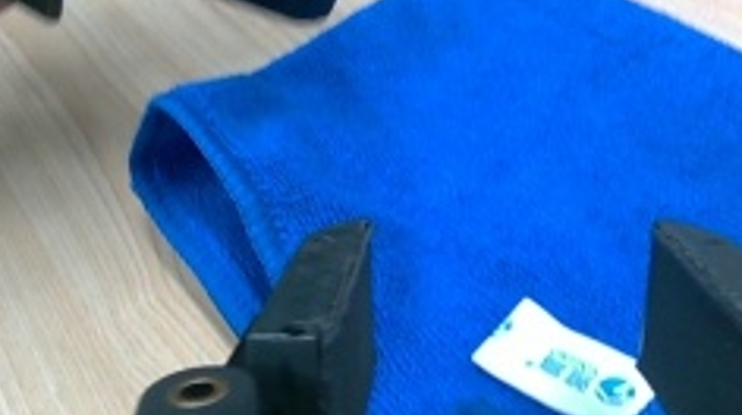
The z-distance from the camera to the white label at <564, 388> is 5.5 inches.
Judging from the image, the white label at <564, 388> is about 1.3 inches long.
